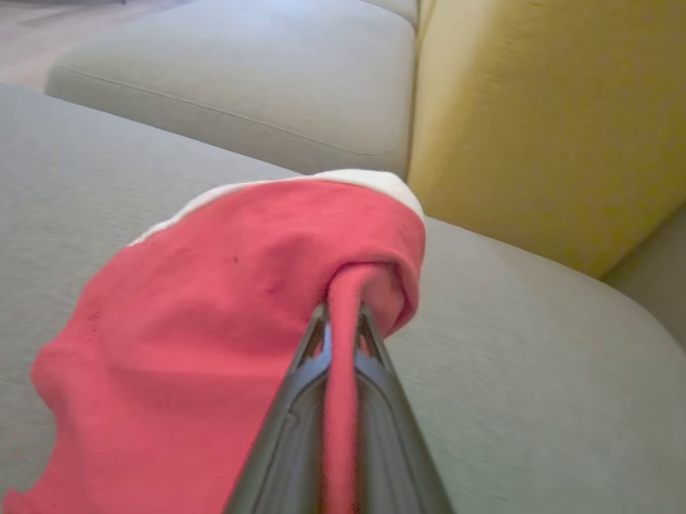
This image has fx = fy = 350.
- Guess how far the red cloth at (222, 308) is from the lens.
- 0.111 meters
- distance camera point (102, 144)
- 0.316 meters
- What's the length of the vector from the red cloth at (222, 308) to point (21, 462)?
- 0.120 meters
